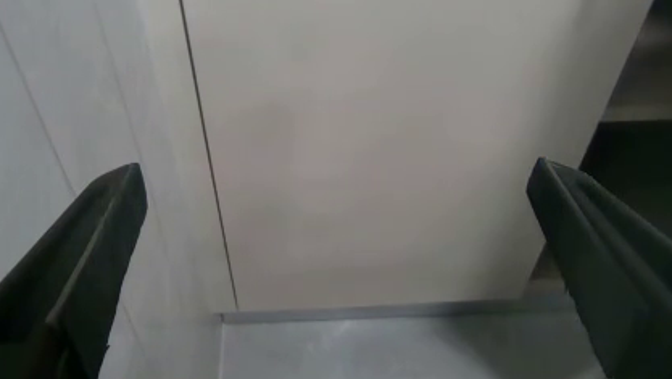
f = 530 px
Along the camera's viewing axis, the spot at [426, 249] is 68 cm out.
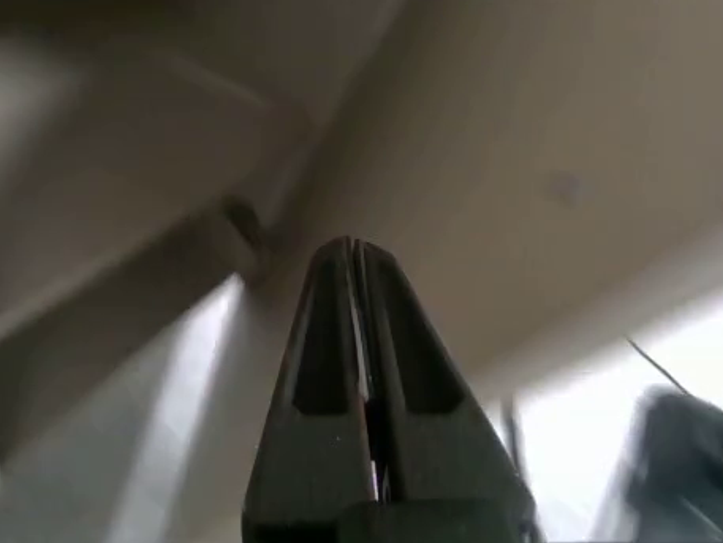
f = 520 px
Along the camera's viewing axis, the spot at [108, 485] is 59 cm out.
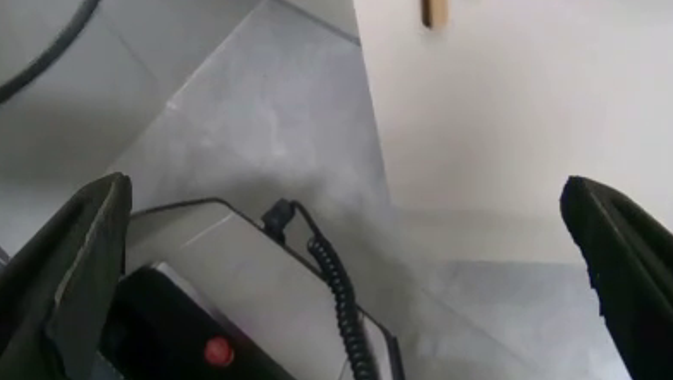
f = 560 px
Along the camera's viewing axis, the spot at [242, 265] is 56 cm out.
